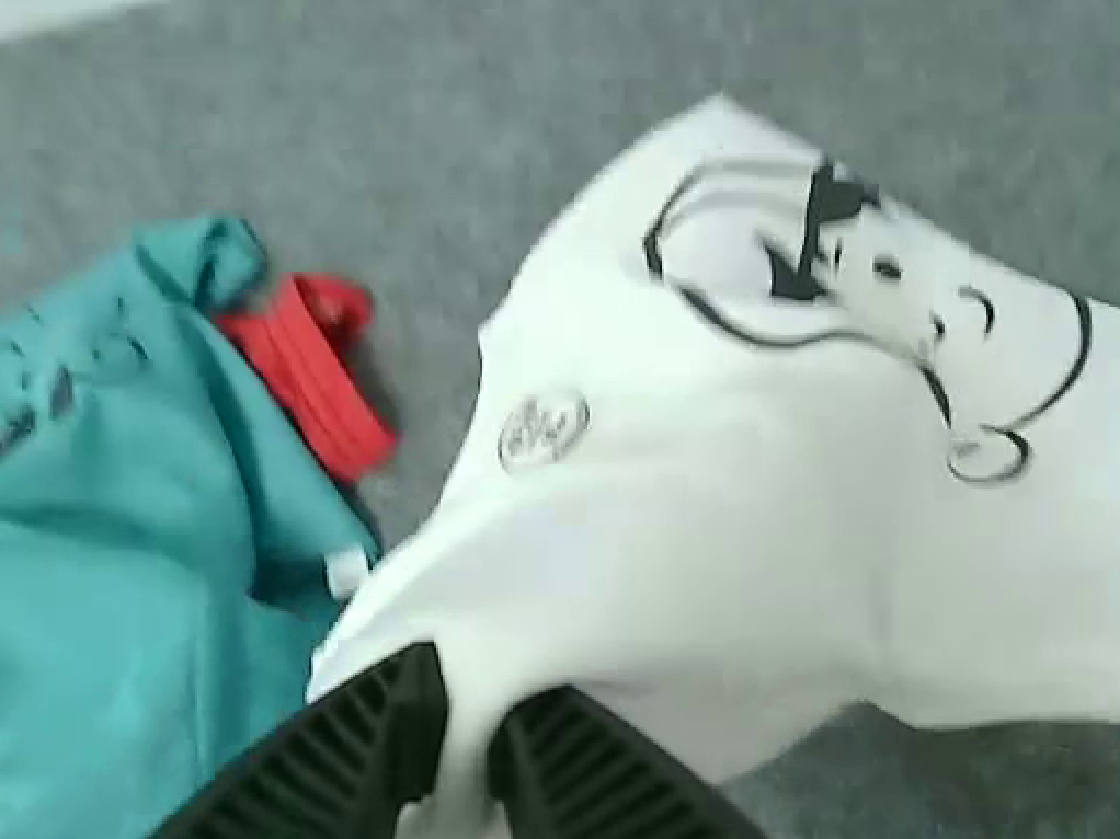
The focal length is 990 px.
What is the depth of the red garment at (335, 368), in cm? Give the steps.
Real span: about 6.8 cm
Edges: (276, 288), (393, 446)
Apparent span = sqrt((393 - 276)^2 + (446 - 288)^2) = 197 px
Distance = focal length * real span / apparent span = 990 * 6.8 / 197 = 34.2 cm
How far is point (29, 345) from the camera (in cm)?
33.1
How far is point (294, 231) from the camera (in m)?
0.383
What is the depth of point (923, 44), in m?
0.359
